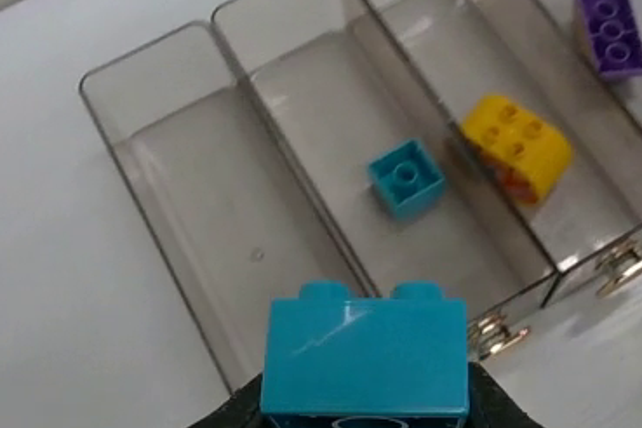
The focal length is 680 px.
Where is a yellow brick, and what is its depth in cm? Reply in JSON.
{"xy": [526, 152], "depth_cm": 36.1}
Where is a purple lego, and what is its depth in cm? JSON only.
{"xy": [602, 16], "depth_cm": 40.6}
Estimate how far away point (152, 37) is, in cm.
43.8
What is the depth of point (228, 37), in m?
0.39
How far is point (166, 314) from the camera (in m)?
0.38
